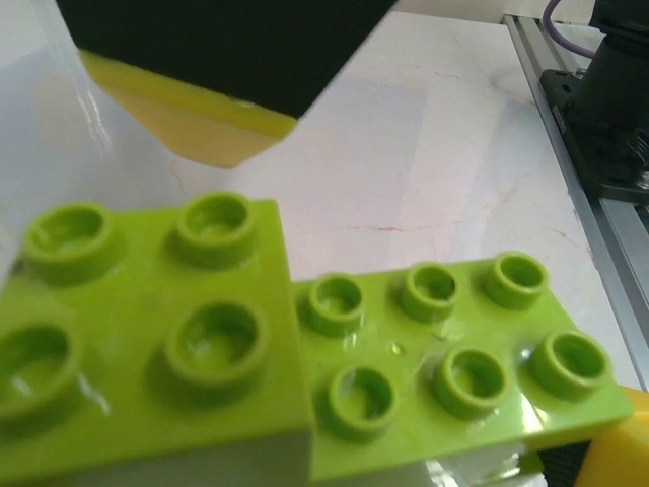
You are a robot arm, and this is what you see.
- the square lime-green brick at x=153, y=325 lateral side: left
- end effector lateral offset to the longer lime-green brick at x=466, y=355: right 2.3 centimeters
